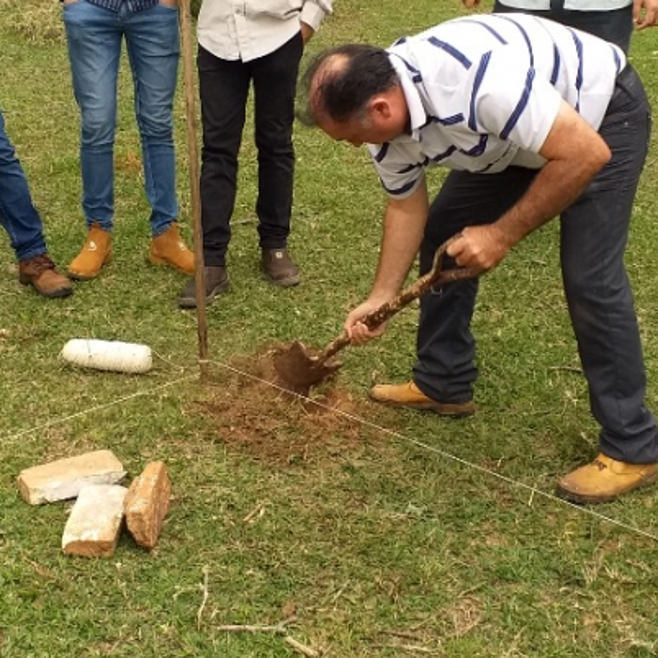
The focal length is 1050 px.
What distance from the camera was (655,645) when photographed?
2.91 meters

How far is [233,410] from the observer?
3.84 metres

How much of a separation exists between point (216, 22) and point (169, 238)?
1.08 metres

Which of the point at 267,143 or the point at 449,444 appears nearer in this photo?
the point at 449,444

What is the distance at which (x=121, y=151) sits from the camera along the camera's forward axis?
6.59 meters

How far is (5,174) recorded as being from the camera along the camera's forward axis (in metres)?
4.46

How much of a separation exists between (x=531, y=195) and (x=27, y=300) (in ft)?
8.55

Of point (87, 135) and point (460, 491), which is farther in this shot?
point (87, 135)

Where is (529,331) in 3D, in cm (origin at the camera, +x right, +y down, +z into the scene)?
(84, 1, 451)

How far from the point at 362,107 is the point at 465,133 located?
0.30m

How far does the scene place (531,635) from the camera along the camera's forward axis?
115 inches

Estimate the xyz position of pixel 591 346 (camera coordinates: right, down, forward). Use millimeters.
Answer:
(803, 49, 3306)

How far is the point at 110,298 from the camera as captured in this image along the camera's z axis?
15.4ft

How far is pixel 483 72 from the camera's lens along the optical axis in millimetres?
2712

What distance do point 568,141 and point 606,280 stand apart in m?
0.59

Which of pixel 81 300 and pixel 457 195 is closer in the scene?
pixel 457 195

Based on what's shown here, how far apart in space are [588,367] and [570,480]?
369mm

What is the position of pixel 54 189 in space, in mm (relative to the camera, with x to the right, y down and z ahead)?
(-1584, -808, 5965)

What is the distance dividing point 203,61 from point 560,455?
216 centimetres

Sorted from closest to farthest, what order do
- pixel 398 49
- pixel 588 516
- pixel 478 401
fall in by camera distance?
pixel 398 49 < pixel 588 516 < pixel 478 401

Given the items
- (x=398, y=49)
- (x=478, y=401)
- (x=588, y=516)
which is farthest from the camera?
(x=478, y=401)

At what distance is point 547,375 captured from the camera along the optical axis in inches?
165

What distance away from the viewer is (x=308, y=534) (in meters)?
3.27
